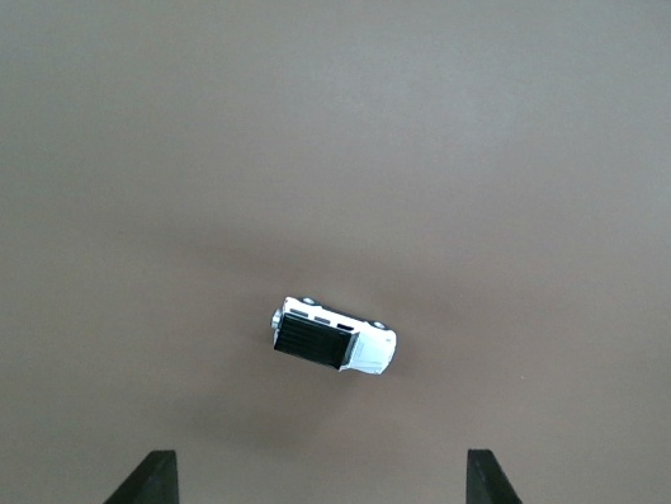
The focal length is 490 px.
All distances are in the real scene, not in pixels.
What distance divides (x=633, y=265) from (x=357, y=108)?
33.4 centimetres

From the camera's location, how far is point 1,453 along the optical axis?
0.593 metres

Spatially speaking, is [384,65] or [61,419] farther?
[61,419]

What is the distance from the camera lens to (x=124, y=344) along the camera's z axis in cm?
56.0

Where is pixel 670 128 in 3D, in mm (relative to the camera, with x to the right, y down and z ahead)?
(336, -124, 482)

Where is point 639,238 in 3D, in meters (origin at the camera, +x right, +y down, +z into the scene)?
(0.319, -0.015, 0.501)

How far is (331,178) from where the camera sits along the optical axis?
51.4 centimetres

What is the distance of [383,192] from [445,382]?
8.77 inches

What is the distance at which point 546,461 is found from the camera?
548 millimetres

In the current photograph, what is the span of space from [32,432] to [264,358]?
299mm

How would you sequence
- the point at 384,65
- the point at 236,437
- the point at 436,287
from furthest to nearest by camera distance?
the point at 236,437 > the point at 436,287 > the point at 384,65

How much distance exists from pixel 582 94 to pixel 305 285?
13.48 inches

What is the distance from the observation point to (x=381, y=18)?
487 millimetres

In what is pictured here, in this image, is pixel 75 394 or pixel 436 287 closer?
pixel 436 287

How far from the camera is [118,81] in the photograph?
0.514 meters

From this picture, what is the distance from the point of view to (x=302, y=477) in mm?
572

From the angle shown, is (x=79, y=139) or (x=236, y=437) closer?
(x=79, y=139)

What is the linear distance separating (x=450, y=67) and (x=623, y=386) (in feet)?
1.290

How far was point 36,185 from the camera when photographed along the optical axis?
537 millimetres

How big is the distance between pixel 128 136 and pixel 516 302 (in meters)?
0.446

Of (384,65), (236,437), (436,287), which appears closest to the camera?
(384,65)

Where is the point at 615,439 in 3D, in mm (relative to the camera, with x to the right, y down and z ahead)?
(321, 215, 538)

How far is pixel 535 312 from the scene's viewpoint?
0.521 m
